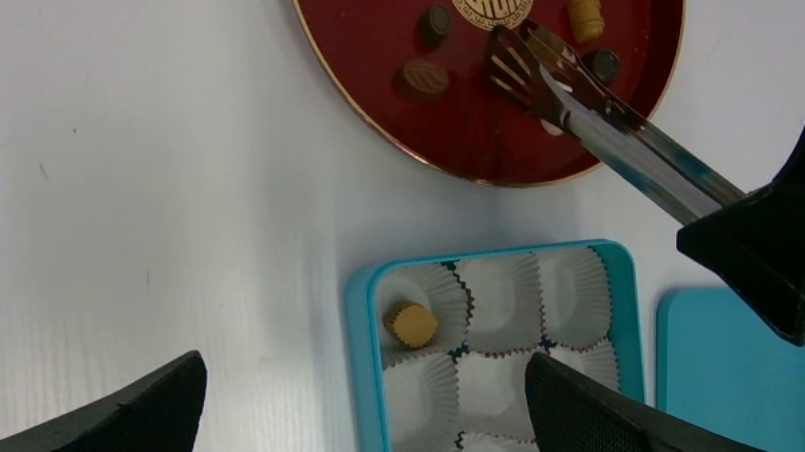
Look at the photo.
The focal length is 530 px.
The lid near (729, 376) is, relative to the gripper in this image, on the right.
The lid, compared to the gold round emblem, appears on the right side in the image.
To place the blue box near (362, 315) at the lid, the robot would have to move it horizontally to the right in the image.
Vertical direction of the gold round emblem from the red plate near (470, 134) in the frame: up
The lid, when compared with the red plate near (470, 134) in the photo, sits on the right.
The answer for where the red plate near (470, 134) is vertically in the image relative to the blue box near (362, 315) is up.
Vertical direction in the photo, the lid to the red plate near (470, 134): up.
